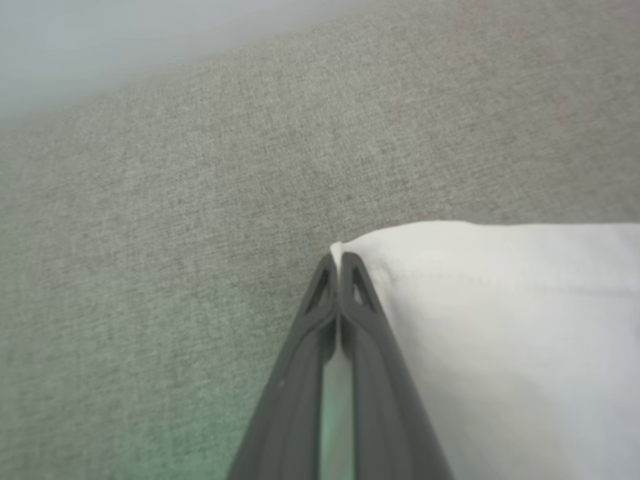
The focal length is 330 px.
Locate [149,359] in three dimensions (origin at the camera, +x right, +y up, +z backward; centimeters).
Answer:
(-5.1, -3.6, -9.8)

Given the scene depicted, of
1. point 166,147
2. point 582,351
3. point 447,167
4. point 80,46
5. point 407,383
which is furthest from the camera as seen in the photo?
point 80,46

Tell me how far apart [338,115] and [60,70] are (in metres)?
0.27

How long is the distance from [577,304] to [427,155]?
0.07m

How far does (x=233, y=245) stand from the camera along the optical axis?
0.11 meters

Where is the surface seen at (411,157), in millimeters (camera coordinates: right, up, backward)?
(32, 28, -113)

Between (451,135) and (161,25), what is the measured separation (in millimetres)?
248

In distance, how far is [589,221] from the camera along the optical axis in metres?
0.10

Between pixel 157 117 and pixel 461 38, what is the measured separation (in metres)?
0.13

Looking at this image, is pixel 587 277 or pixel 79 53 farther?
pixel 79 53

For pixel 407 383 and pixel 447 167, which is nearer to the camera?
pixel 407 383

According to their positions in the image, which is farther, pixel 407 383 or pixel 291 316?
pixel 291 316

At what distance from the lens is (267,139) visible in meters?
0.13

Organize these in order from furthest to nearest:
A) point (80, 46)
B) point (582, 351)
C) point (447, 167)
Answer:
1. point (80, 46)
2. point (447, 167)
3. point (582, 351)

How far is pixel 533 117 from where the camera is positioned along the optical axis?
0.11 m

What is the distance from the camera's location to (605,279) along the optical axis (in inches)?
3.52

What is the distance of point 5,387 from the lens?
102 mm

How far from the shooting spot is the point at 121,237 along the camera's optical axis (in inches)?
4.54

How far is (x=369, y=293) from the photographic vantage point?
0.09 m

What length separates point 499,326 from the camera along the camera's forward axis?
0.09 meters

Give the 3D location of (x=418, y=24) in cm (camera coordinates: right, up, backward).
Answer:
(4.3, 9.3, -14.1)

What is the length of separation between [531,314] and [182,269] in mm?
108

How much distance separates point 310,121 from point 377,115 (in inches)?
1.00
